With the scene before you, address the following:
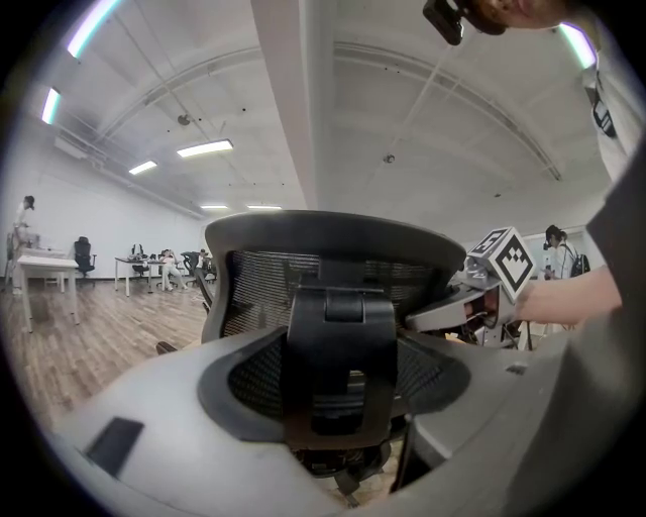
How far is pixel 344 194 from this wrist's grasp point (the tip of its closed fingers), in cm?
486.2

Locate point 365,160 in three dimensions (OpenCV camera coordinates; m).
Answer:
(0.797, -2.063, 2.905)

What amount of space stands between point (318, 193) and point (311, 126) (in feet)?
4.646

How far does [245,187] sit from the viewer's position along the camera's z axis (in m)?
4.558

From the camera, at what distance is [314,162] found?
59.02 inches

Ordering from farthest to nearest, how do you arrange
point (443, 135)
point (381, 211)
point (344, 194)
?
point (381, 211)
point (344, 194)
point (443, 135)

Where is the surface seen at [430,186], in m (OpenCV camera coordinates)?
(2.702, -1.854, 3.398)

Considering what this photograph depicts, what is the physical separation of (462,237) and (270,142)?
738.8 centimetres

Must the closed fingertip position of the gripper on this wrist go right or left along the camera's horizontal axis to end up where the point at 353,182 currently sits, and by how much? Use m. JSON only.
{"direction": "right", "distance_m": 0.663}

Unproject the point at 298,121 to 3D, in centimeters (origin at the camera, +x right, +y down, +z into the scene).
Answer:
(-22.5, -99.7, 90.0)

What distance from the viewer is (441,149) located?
7.096ft

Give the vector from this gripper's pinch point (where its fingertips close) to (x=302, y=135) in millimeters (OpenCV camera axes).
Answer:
(-225, -1044, 942)

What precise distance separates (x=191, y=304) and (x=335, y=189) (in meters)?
4.679

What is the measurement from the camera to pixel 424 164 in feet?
8.790

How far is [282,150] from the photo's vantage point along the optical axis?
9.748ft

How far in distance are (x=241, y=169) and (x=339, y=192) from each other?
2906 mm

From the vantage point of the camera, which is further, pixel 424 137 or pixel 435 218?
pixel 435 218

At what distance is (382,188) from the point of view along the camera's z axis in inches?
154.92

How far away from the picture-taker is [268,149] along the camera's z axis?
2894mm

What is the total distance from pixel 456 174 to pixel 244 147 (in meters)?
4.887

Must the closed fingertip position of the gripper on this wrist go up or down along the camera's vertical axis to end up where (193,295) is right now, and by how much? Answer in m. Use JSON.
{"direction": "down", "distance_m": 0.971}

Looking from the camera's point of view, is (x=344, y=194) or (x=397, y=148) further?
(x=344, y=194)

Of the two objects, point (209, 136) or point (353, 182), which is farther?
point (353, 182)

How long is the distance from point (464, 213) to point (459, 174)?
242.0 cm

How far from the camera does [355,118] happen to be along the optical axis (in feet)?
6.269

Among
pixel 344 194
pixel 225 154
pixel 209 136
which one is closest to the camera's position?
pixel 209 136

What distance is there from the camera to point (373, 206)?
5.185m
